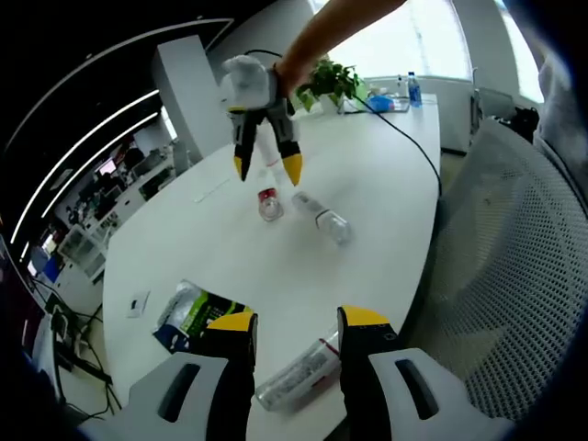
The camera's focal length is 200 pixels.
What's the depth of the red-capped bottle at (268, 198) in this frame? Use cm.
34.0 centimetres

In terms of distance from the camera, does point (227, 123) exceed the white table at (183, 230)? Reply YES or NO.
YES

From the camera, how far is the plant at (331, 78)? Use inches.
32.3 inches

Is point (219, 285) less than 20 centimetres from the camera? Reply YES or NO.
NO

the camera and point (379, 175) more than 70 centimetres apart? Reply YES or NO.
NO

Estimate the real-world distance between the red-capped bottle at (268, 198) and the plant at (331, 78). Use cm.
89.0 centimetres

